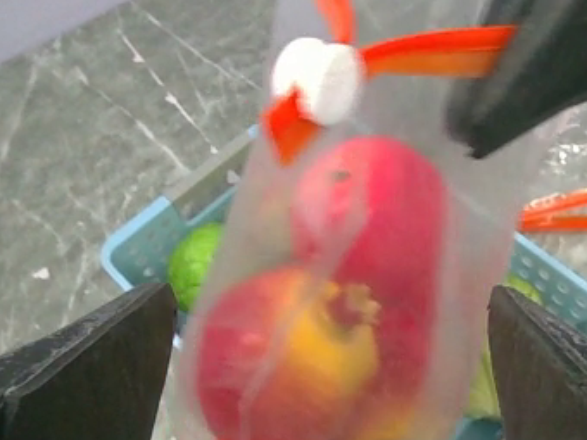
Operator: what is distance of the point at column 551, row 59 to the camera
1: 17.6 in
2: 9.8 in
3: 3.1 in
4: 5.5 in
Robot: 4
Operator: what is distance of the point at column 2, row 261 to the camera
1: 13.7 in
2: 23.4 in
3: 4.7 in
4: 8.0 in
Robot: 2
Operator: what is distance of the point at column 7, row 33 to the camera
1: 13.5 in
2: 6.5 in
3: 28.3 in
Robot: 3
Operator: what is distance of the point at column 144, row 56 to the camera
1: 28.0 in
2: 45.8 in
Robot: 1
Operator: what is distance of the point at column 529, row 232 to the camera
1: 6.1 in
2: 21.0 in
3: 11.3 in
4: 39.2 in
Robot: 2
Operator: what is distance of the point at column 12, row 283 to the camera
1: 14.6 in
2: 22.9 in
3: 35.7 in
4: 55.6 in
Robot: 2
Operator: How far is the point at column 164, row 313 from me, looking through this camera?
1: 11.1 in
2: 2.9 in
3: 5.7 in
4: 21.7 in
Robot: 3
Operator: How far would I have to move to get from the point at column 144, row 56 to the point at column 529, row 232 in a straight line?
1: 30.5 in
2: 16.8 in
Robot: 2
